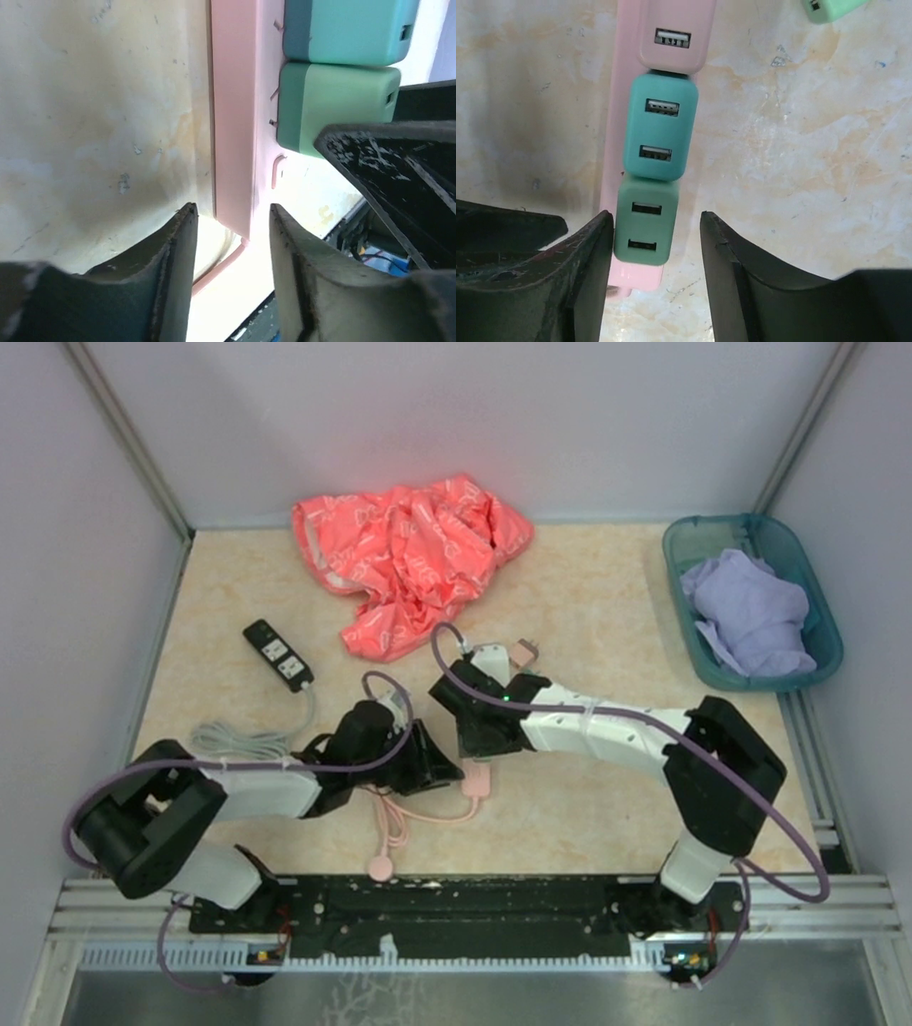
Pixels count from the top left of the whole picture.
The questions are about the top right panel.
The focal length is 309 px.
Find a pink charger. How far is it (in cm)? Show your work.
Position in the image: (673, 35)
Edge pixels: (638, 30), (709, 38)
Size in the image = sqrt((709 - 638)^2 + (38 - 30)^2) = 71 px
Physical size: about 2.5 cm
Distance from the camera = focal length * physical size / size in the image = 309 * 2.5 / 71 = 10.9 cm
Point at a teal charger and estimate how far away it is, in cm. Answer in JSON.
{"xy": [660, 128], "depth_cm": 11.9}
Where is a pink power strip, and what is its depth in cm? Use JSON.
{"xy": [618, 107], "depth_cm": 16.5}
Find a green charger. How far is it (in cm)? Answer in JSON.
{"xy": [645, 224], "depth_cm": 13.3}
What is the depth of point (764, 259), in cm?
8.7
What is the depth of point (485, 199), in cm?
21.4
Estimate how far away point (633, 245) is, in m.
0.14
